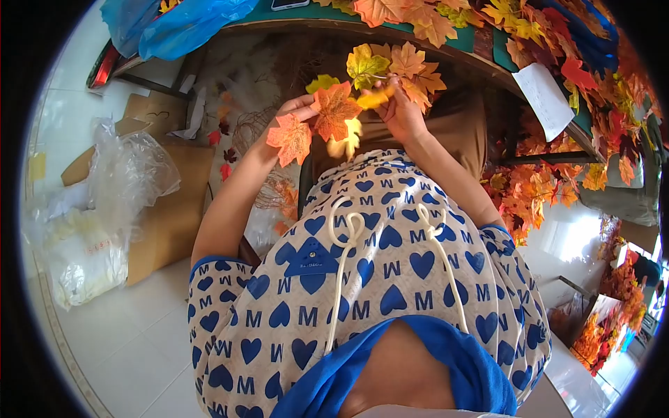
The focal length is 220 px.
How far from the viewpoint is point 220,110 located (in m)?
1.037

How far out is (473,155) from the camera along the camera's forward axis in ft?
1.471

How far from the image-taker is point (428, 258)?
0.203m

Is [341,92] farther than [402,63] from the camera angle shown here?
No

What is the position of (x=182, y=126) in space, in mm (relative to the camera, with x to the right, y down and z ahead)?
(-1164, -598, 1092)

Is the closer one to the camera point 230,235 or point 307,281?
point 307,281

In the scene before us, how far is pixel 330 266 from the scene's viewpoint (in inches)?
8.22

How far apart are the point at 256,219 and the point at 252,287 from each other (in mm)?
911

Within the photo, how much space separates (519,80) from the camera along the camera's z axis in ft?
0.771

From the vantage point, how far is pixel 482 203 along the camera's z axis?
0.318 meters

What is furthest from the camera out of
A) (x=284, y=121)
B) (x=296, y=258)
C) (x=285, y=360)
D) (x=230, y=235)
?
(x=230, y=235)

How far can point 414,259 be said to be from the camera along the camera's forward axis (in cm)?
20.4

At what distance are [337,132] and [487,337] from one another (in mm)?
312

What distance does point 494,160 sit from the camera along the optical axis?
857 mm

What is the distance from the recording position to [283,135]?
0.916ft

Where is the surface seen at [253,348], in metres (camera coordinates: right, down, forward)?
(-0.088, 0.127, 0.156)

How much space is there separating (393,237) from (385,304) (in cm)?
7.7

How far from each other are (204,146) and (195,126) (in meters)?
0.215

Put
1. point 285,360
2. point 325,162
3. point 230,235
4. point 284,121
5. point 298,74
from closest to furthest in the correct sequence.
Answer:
1. point 285,360
2. point 284,121
3. point 230,235
4. point 325,162
5. point 298,74

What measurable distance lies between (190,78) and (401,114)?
164.7cm

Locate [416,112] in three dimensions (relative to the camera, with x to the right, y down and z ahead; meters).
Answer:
(0.118, -0.170, 0.328)

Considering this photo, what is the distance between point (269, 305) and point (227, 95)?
4.216 feet
